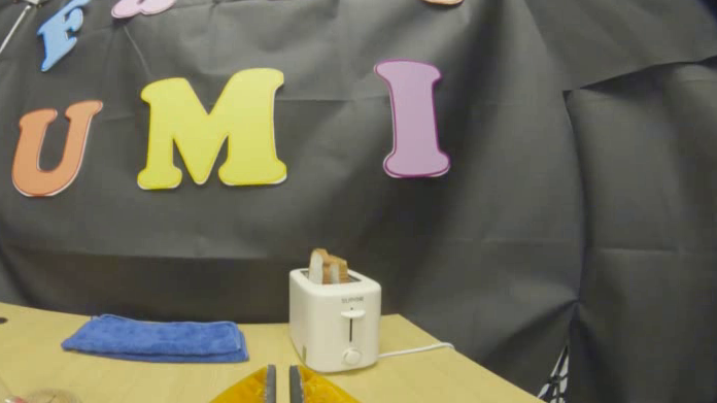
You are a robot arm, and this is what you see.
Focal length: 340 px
[INFO] depth at point <449, 390>: 15.5in
[INFO] point <72, 39> depth (from camera): 26.3in
[INFO] deeper object, point <282, 8> vs point <157, 173>: Point <282, 8>
[INFO] camera range to point <498, 324>: 25.9in
